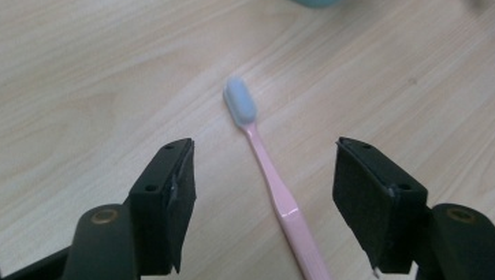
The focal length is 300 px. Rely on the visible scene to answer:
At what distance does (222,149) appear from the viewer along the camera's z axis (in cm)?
17.0

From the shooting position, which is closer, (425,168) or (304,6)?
(425,168)

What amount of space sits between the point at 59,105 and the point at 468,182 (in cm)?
25.1

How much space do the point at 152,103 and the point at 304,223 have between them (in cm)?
10.9

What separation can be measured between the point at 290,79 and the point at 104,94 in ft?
0.372

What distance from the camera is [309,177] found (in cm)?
17.4

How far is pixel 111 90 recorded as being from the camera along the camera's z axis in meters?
0.169

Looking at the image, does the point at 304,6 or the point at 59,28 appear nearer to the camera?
the point at 59,28

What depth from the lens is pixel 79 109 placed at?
0.162 meters

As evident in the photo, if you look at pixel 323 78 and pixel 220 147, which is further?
pixel 323 78

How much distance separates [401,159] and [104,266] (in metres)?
0.184

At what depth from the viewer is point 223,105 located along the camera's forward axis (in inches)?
7.05

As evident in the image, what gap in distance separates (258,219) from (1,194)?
0.131 m

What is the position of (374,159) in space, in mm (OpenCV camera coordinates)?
(36, 6, 87)

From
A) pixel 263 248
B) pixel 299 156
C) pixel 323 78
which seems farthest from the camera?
pixel 323 78

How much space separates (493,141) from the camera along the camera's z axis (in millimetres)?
205

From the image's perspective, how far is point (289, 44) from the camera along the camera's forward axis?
201mm

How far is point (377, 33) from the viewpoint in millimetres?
218

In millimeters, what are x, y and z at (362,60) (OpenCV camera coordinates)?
(80, -55, 208)

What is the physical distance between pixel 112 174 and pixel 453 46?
25.3 cm

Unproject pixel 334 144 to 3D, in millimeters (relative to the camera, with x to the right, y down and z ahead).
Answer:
(53, 3, 184)

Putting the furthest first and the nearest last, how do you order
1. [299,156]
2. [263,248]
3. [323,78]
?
1. [323,78]
2. [299,156]
3. [263,248]

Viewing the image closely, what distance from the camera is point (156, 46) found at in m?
0.183
